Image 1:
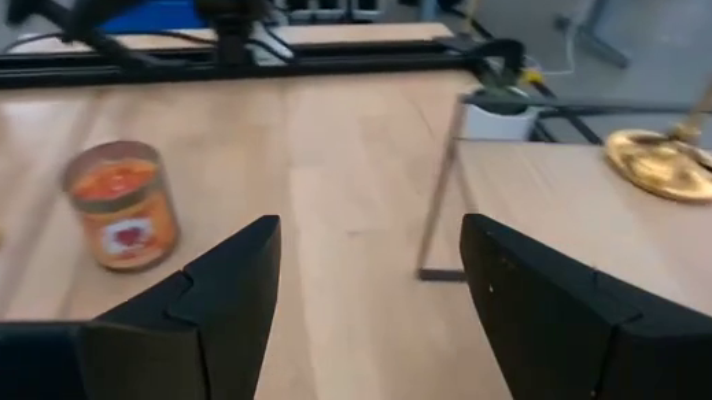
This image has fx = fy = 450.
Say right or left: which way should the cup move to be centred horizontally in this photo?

right

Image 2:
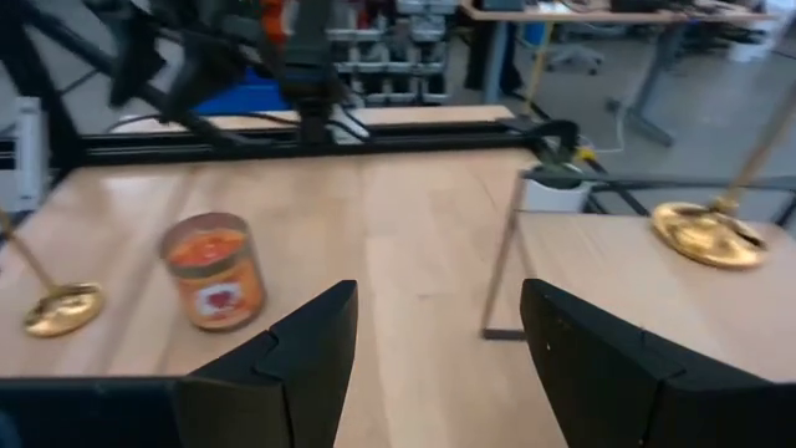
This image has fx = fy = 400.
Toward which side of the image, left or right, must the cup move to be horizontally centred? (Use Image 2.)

right

